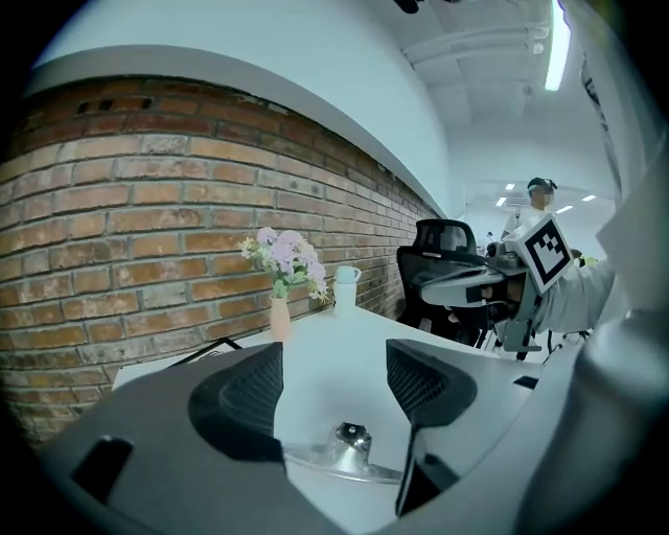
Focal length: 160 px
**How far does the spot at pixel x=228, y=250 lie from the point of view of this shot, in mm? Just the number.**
347

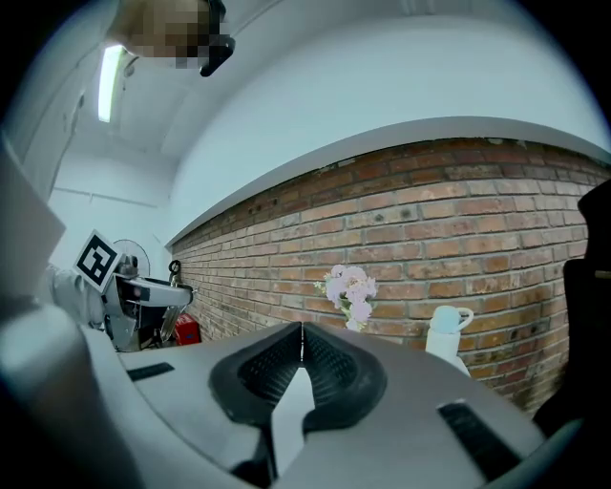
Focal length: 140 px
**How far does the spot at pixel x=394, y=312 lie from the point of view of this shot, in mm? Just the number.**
376

